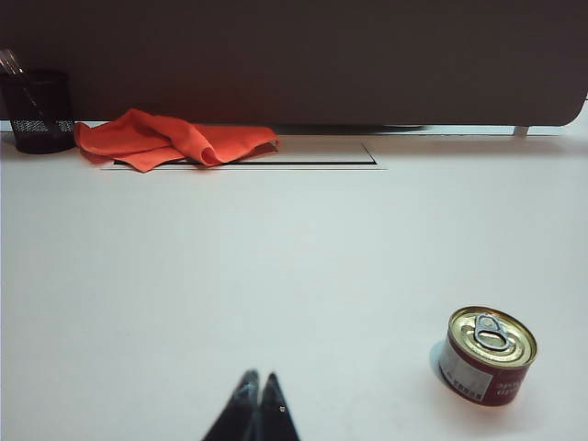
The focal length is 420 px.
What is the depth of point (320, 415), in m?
0.259
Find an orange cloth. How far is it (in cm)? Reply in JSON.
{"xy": [143, 140], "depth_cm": 63.2}
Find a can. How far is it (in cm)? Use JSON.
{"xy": [489, 353], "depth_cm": 26.1}
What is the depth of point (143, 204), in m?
0.484
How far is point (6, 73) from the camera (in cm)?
59.1
